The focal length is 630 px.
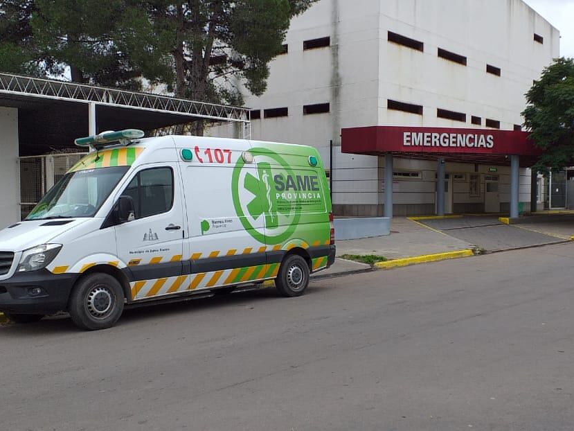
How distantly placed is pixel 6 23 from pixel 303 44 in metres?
14.0

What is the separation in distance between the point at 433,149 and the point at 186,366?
2091cm

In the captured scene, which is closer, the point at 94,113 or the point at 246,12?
the point at 94,113

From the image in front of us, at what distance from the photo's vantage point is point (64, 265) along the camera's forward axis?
26.5 ft

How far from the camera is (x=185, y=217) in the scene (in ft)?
30.9

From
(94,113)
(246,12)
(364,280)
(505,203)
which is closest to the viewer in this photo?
(364,280)

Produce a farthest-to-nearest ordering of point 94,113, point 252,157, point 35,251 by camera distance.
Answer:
point 94,113 > point 252,157 > point 35,251

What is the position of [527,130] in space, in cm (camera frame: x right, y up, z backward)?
(1179, 416, -3029)

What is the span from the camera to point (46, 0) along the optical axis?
62.3 ft

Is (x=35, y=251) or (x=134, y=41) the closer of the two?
(x=35, y=251)

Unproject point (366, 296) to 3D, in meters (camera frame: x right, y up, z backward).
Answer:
(1.39, -1.42, -10.88)

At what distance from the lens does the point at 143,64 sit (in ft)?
61.9

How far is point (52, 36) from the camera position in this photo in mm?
19743

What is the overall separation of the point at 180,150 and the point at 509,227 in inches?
774

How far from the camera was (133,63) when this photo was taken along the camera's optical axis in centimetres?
1953

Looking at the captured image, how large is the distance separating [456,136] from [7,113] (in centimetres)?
1697

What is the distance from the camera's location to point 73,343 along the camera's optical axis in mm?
7723

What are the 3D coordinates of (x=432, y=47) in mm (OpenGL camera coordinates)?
(7233, 8348, -30938)

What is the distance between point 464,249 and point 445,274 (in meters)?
5.83

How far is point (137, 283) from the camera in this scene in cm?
883

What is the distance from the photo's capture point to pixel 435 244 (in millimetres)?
19899

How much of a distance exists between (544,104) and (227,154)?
69.6ft

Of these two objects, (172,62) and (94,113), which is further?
(172,62)
